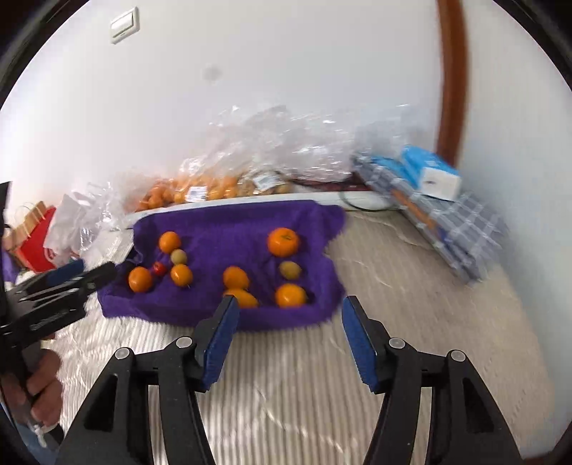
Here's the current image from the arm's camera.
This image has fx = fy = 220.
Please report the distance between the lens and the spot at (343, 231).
approx. 36.2 centimetres
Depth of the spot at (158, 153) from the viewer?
approx. 46.8 centimetres
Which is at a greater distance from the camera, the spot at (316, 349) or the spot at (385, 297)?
the spot at (385, 297)
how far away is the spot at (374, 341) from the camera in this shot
approx. 7.5 centimetres
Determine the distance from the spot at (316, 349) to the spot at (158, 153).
approx. 56.7 centimetres
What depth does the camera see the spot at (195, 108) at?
approx. 41.0 centimetres
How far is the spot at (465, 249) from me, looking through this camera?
approx. 24.0 centimetres
